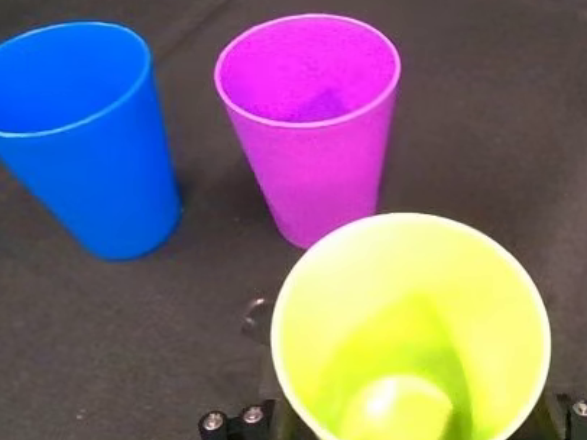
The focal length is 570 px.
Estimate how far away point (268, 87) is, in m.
0.227
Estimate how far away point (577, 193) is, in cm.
26.5
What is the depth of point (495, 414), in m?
0.161
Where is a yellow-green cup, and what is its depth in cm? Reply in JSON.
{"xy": [409, 327], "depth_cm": 17.9}
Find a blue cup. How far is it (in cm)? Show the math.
Location: (60, 100)
Edges: (12, 39), (180, 212)
Span in the image = √((180 - 12)² + (212 - 39)²) = 241 px
Actual span ≈ 9.1 cm
Depth = focal length · actual span / span in the image = 570 · 9.1 / 241 = 21.5 cm
